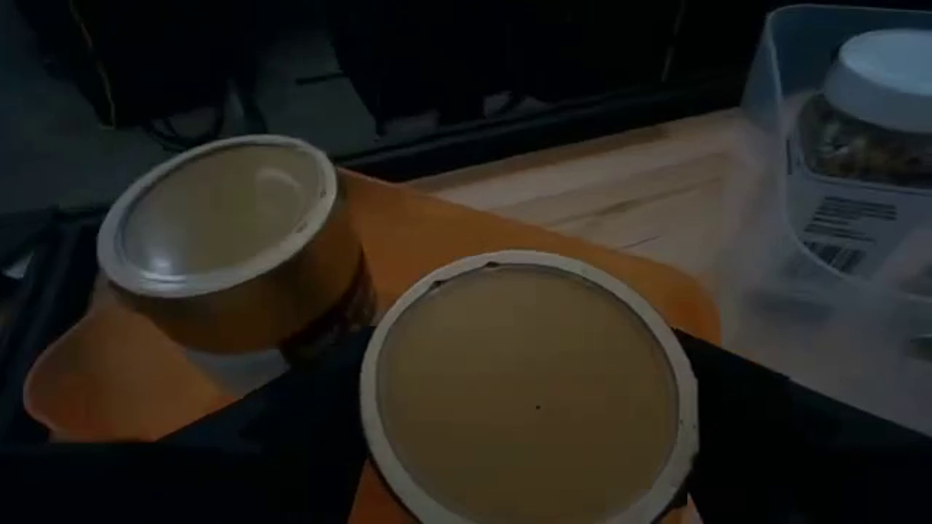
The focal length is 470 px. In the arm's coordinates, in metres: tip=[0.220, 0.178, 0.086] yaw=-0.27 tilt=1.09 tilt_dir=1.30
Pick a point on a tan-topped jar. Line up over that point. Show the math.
Tan-topped jar: pixel (527, 386)
Going straight down, the gripper lands at: (512, 348)
Offset right in the image ≈ 0.000 m
Offset up in the image ≈ -0.020 m
Image right, in the arm's axes = (cos(yaw), sin(yaw)) = (cos(-0.27), sin(-0.27)) = (0.964, -0.267)
Image up, in the arm's axes = (-sin(yaw), cos(yaw)) = (0.267, 0.964)
Move = offset right × image right + offset up × image up = 0.000 × (0.964, -0.267) + (-0.020) × (0.267, 0.964) = (-0.005, -0.019) m
New position = tip + move = (0.220, 0.178) + (-0.005, -0.019) = (0.215, 0.159) m
Length of the move = √((-0.005)² + (-0.019)²) = 0.01965 m
Lined up to begin with (within 0.02 m)? 0.01965 < 0.02, so yes
